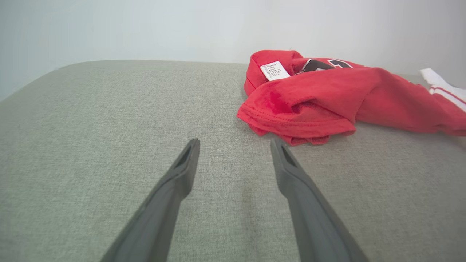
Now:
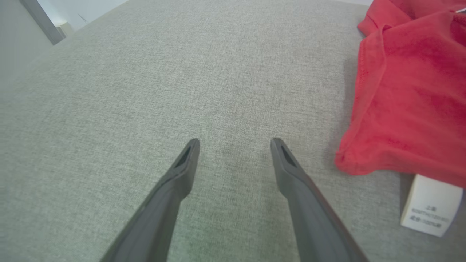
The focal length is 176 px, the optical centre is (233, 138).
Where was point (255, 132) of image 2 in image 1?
hidden
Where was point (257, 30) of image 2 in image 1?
[156, 113]
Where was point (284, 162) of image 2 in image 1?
on the gripper
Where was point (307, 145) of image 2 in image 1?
[197, 231]
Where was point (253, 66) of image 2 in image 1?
[148, 155]
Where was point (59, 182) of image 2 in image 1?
out of view
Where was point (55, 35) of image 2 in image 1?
out of view
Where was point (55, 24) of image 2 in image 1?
out of view
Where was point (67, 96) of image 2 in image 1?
out of view
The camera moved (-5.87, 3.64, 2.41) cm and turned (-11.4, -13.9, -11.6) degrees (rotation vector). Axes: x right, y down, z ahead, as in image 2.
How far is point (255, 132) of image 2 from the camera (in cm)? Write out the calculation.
In image 1: hidden, so can't triangulate
Depth by eye ≈ 13.4 cm
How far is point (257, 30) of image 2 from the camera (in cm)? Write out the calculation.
In image 1: (156, 113)
Lens distortion: small
With the camera's turn undone = (156, 113) rotated by (11.4, 13.9, 11.6) degrees = (210, 68)
Parallax in x = 210 - 257 = -47 px
Pixels from centre = 210 - 233 = -23 px
Depth = (focal length × move right - pixels from centre × move ahead) / parallax = (176 × (-5.87) - (-23) × 2.41) / (-47) = (-1033.12 - (-55.43)) / (-47) = -977.69 / (-47) = 20.8 cm
